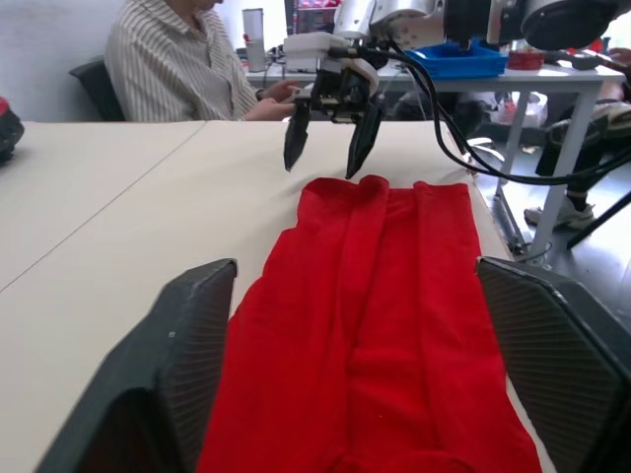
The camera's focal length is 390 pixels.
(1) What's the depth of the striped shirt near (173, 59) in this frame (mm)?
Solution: The striped shirt near (173, 59) sits about 878 mm away.
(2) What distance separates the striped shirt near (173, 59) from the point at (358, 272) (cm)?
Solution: It comes to 81 cm.
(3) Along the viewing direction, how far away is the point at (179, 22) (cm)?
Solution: About 88 cm.
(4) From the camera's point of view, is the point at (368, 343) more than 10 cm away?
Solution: yes
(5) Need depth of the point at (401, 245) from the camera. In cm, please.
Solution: Somewhere near 33 cm.
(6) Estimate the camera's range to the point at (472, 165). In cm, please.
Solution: I'd say 47 cm.
